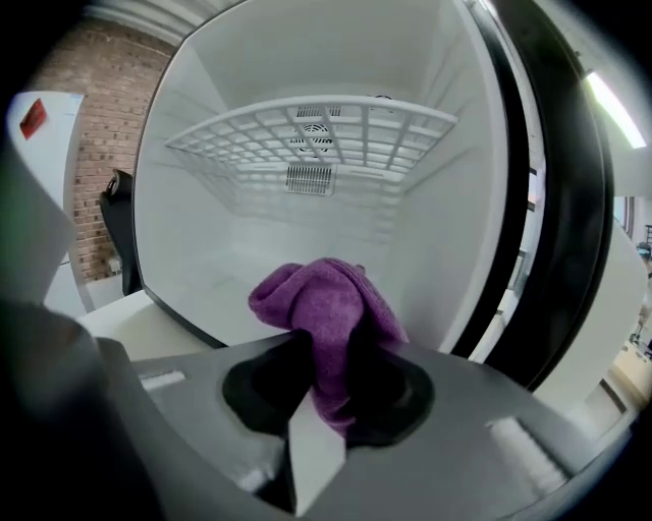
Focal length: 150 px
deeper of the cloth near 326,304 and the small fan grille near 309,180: The small fan grille
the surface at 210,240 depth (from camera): 26.5 centimetres
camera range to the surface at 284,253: 30.4 centimetres
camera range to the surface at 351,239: 27.2 centimetres
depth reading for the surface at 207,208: 24.1 centimetres
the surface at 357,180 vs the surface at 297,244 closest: The surface at 357,180
